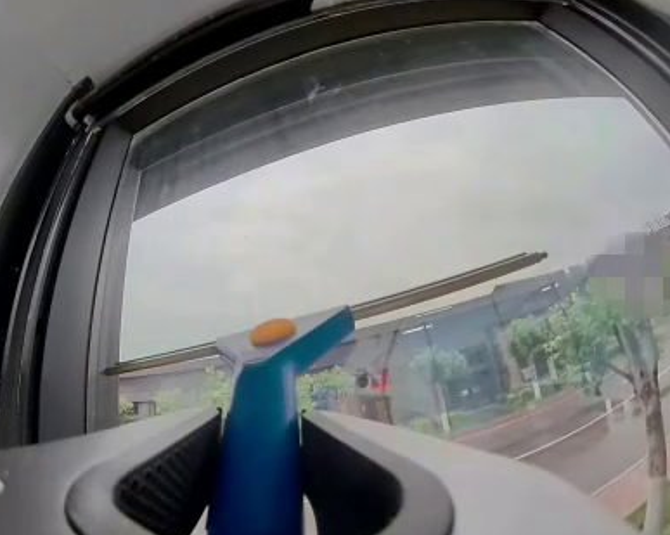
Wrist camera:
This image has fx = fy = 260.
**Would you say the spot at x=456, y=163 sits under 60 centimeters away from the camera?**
Yes

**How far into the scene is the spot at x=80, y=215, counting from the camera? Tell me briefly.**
About 20.5 centimeters.

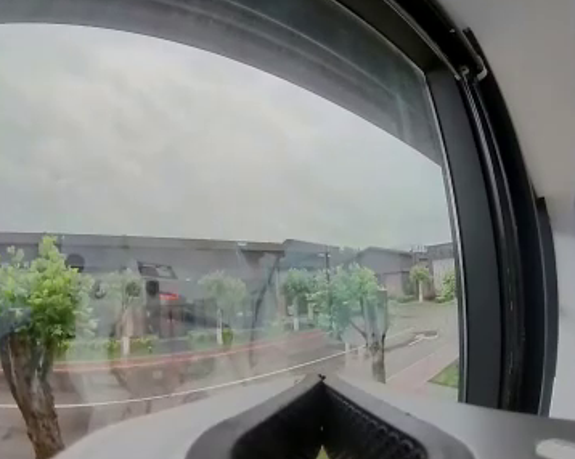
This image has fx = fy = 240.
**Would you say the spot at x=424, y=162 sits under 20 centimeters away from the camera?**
No

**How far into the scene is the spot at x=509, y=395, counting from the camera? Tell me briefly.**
About 21.7 centimeters.

